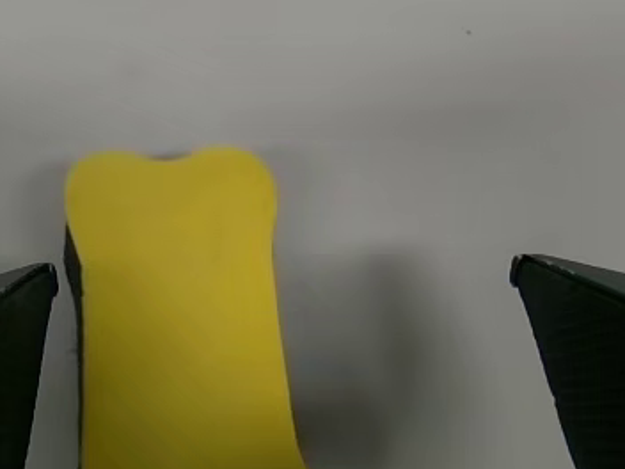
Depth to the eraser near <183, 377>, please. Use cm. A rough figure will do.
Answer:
About 11 centimeters.
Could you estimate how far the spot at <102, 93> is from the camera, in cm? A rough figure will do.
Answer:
Its depth is about 14 centimeters.
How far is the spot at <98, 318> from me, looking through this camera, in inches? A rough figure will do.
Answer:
Maybe 4 inches.
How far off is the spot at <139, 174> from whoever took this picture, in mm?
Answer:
122 millimeters.
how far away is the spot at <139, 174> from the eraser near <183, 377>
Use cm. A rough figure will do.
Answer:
Somewhere around 4 centimeters.
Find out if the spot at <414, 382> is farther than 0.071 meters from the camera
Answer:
yes
